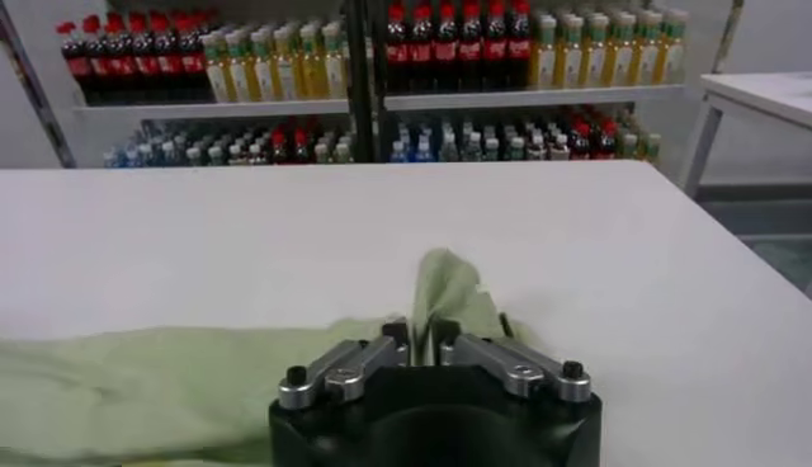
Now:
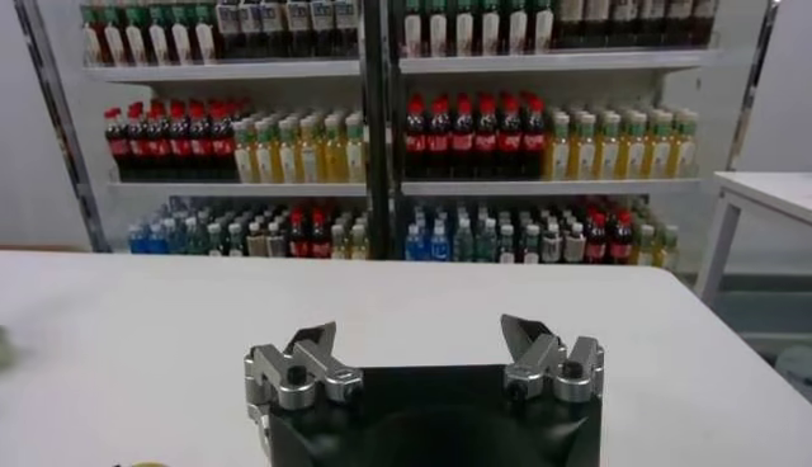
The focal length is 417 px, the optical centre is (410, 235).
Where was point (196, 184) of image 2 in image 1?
[168, 106]
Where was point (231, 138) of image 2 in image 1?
[201, 54]
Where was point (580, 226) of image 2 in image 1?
[564, 137]
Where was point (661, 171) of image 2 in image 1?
[647, 78]
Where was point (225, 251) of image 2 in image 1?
hidden
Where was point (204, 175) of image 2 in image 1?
[177, 96]
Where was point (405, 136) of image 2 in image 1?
[386, 46]
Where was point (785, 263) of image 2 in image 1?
[760, 172]
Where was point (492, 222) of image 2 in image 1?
[477, 136]
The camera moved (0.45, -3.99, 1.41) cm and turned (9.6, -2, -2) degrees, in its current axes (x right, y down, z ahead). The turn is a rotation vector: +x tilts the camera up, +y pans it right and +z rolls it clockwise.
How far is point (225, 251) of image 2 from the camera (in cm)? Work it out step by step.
Match in image 1: hidden, so can't triangulate
Depth by eye ≈ 143.9 cm
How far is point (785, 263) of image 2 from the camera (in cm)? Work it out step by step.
Match in image 1: (760, 172)
Lens distortion: small
Corrected for the turn = (760, 172) rotated by (-9.6, 2, 2) degrees = (783, 254)
Shift in y = 254 - 263 = -9 px, too small to triangulate
Depth by eye ≈ 187.4 cm
